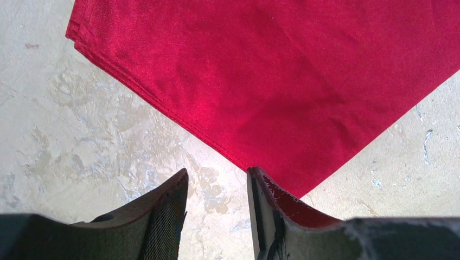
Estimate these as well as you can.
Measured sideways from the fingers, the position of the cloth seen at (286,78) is 4.7 centimeters to the right.
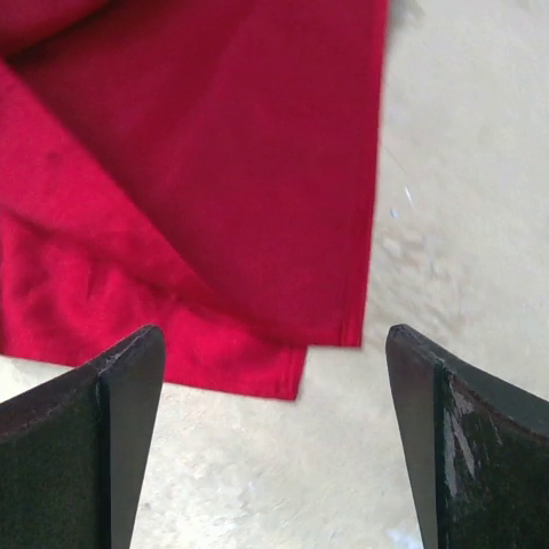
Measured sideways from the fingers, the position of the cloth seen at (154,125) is 6.6 centimeters to the left.
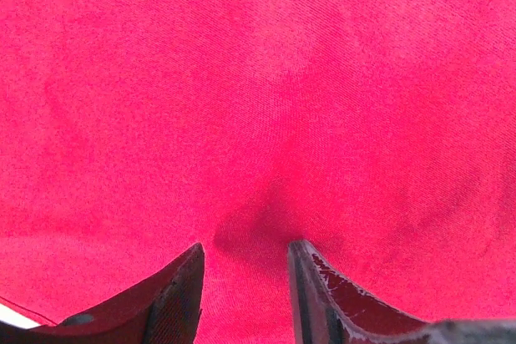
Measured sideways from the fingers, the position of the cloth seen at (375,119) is 4.4 centimeters to the right.
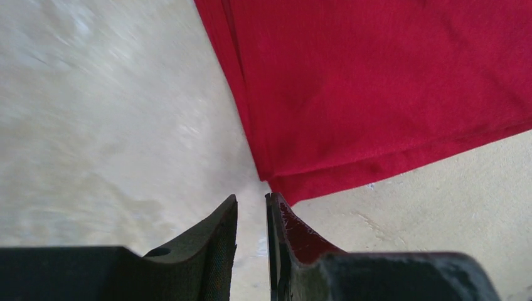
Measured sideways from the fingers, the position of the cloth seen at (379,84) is 7.1 centimeters to the right.
